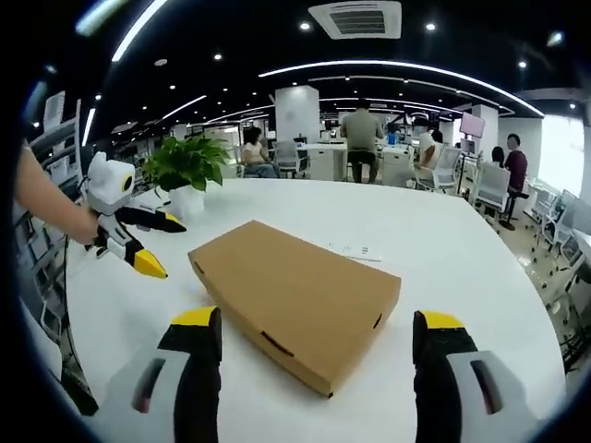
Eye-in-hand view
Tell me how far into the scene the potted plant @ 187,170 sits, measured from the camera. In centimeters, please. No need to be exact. Approximately 56 centimeters.
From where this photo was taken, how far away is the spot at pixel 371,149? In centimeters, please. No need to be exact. Approximately 239 centimeters.
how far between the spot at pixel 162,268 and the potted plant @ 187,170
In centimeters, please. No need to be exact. Approximately 51 centimeters.
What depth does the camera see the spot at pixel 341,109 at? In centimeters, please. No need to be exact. Approximately 550 centimeters.
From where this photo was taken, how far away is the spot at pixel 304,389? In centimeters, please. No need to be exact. Approximately 17 centimeters.
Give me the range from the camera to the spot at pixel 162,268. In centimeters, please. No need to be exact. Approximately 19 centimeters.
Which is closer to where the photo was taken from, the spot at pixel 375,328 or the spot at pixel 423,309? The spot at pixel 375,328.
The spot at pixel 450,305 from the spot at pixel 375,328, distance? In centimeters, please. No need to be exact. Approximately 21 centimeters.
